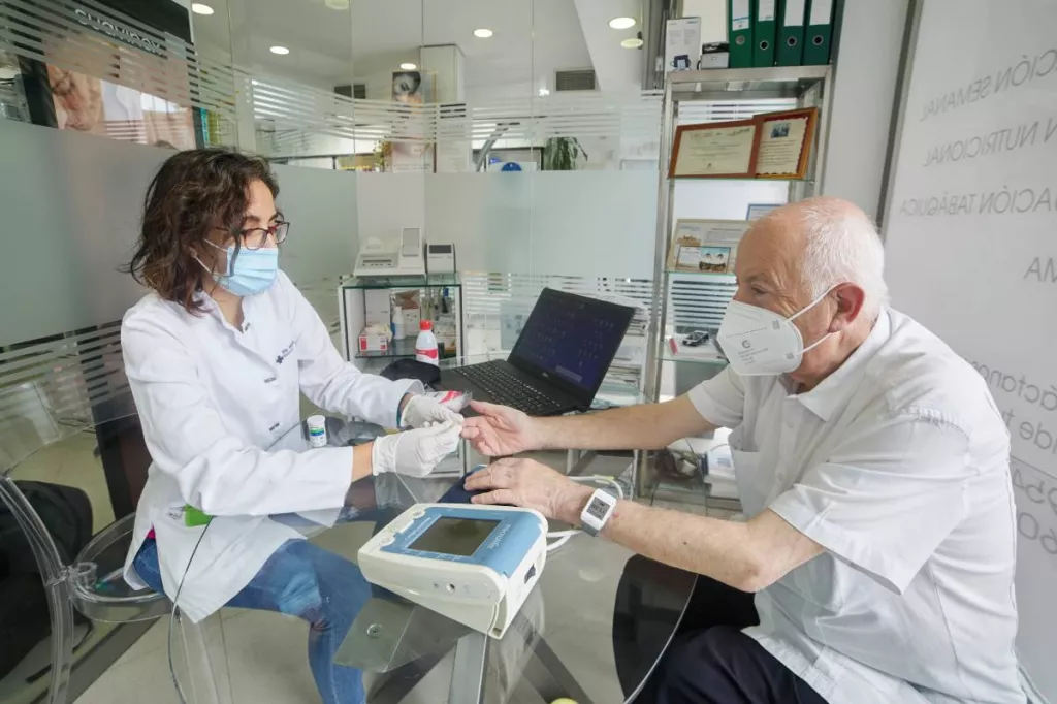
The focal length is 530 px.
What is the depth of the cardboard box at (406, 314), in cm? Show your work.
Endpoints: (406, 290), (406, 336)
Actual size ≈ 22.6 cm
Size in pixels = 336 − 290 = 46 px
Distance from the camera = focal length × actual size / size in pixels = 530 × 22.6 / 46 = 260.4 cm
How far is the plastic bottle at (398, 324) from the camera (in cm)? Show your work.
Endpoints: (396, 305), (400, 340)
Actual size ≈ 16.8 cm
Size in pixels = √((400 − 396)² + (340 − 305)²) = 35 px
Distance from the camera = focal length × actual size / size in pixels = 530 × 16.8 / 35 = 254.4 cm
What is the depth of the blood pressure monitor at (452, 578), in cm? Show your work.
Endpoints: (359, 565), (545, 565)
Actual size ≈ 27.3 cm
Size in pixels = 545 − 359 = 186 px
Distance from the camera = focal length × actual size / size in pixels = 530 × 27.3 / 186 = 77.8 cm
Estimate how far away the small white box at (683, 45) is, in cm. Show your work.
Endpoints: (683, 17), (683, 70)
Actual size ≈ 20.4 cm
Size in pixels = 70 − 17 = 53 px
Distance from the camera = focal length × actual size / size in pixels = 530 × 20.4 / 53 = 204.0 cm
